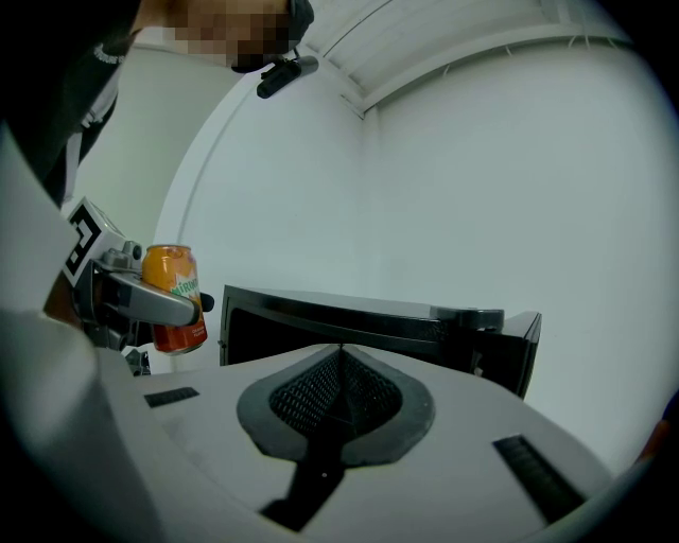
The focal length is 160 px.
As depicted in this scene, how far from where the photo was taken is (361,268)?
100.2cm

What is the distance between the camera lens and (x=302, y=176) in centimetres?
80.3

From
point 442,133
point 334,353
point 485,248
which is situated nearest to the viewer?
point 334,353

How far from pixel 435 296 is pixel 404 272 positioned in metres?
0.21

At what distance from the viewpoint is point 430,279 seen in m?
0.74

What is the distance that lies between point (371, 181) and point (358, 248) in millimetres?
487

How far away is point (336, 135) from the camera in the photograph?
0.97 m

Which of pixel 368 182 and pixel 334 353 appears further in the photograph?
pixel 368 182

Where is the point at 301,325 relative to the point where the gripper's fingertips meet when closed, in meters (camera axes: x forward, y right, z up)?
(0.053, -0.033, -0.005)

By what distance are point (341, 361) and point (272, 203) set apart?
0.78m

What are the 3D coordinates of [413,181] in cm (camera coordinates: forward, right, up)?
(84.9, 43.6, 52.7)

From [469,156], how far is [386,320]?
103.3 cm

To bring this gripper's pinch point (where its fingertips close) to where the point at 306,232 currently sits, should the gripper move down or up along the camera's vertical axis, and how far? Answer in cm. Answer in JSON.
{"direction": "up", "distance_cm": 24.4}

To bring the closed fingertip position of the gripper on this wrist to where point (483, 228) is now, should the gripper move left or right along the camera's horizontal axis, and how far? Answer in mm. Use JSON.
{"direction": "right", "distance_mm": 656}

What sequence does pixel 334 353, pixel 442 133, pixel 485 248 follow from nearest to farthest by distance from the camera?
pixel 334 353 < pixel 485 248 < pixel 442 133

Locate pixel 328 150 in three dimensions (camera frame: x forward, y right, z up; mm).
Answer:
(918, -82, 790)

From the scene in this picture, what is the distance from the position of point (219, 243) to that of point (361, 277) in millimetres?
777

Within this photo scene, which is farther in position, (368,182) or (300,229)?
(368,182)

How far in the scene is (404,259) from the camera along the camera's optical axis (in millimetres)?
843

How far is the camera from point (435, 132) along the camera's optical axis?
0.74 metres

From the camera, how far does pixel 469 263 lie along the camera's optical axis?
0.61 meters

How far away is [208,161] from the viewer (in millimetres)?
501

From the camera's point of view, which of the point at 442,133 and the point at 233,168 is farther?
the point at 442,133

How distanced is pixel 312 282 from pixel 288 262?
171mm

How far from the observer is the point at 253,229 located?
649 mm

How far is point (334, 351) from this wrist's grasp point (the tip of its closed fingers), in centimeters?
0.6

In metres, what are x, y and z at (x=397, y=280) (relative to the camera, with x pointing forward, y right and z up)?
(0.857, 0.313, -0.062)
